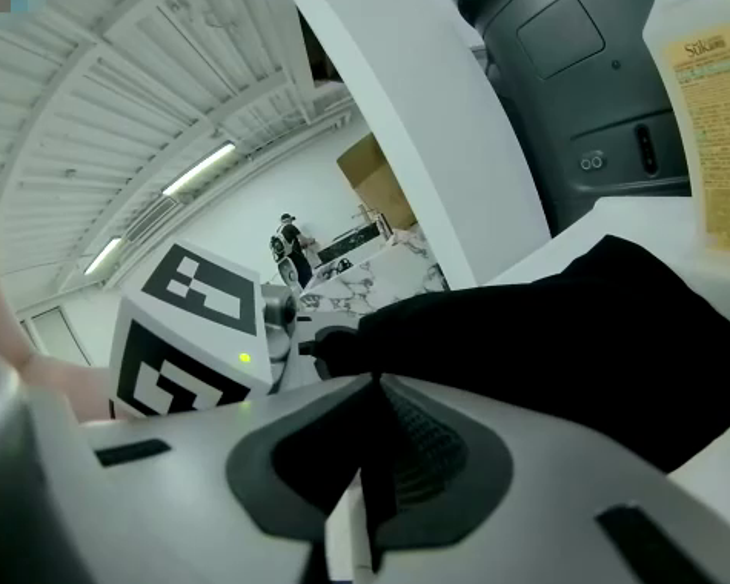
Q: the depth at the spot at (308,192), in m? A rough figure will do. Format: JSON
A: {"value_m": 3.55}
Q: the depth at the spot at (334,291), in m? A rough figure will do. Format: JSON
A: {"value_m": 0.78}
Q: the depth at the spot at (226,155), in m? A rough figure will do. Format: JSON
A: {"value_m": 3.16}
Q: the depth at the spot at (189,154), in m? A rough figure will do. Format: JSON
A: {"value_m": 2.42}
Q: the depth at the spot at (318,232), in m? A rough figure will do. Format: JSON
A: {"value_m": 3.74}
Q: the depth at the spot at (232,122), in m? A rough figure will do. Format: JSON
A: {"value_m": 2.44}
